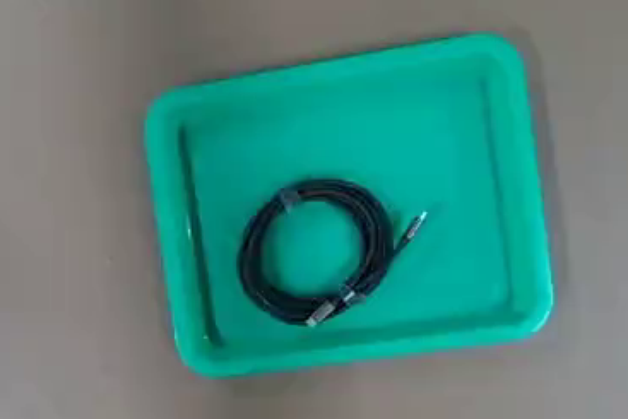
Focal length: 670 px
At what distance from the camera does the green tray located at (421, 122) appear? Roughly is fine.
~59 cm.
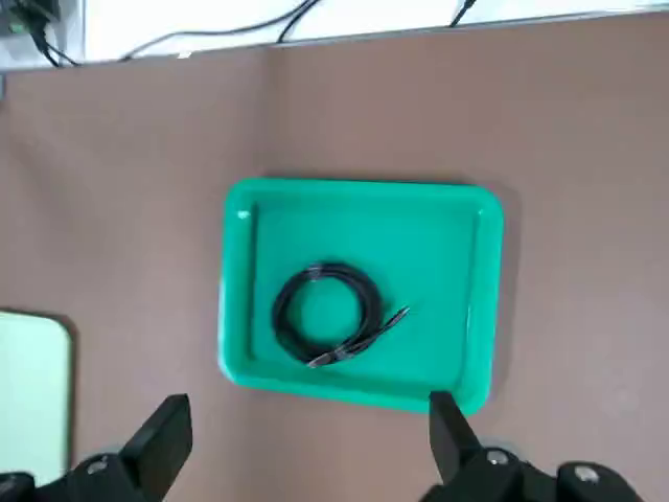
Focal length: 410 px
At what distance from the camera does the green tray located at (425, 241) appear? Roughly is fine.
~49 cm.
